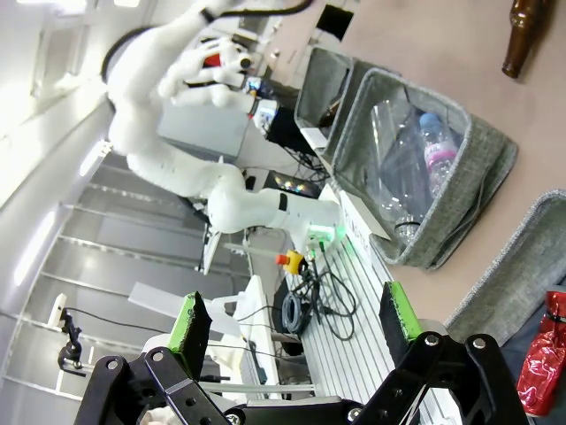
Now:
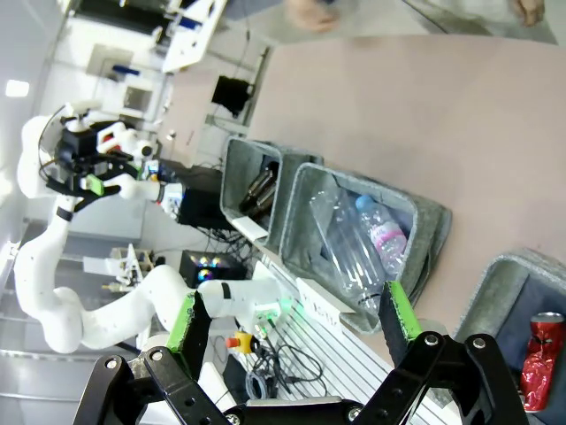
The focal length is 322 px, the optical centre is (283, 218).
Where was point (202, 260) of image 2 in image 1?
[287, 184]
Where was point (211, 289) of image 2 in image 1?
[269, 196]
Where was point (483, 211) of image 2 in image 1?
[554, 152]
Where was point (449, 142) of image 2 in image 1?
[529, 70]
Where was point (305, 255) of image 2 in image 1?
[361, 173]
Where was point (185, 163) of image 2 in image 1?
[283, 81]
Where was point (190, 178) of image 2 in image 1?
[286, 98]
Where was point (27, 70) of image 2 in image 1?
out of view
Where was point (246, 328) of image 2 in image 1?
[296, 246]
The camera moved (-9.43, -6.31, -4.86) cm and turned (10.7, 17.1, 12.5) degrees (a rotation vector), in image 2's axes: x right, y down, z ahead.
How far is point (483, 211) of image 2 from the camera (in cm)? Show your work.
In image 1: (554, 152)
Lens distortion: too large to triangulate
Depth by eye ≈ 41.6 cm
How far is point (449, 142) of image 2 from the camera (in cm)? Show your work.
In image 1: (529, 70)
Lens distortion: too large to triangulate
Depth by eye ≈ 47.1 cm
